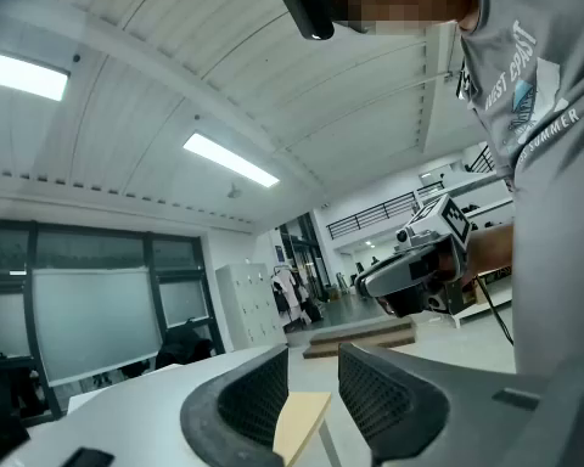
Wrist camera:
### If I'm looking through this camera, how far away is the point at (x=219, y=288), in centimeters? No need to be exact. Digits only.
304

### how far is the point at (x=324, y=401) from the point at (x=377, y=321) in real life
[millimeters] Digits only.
2915

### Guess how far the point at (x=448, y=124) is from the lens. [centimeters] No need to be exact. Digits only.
219

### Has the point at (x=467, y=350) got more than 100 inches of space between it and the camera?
no

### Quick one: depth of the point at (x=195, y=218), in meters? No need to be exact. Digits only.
3.17

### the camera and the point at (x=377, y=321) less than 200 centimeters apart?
no

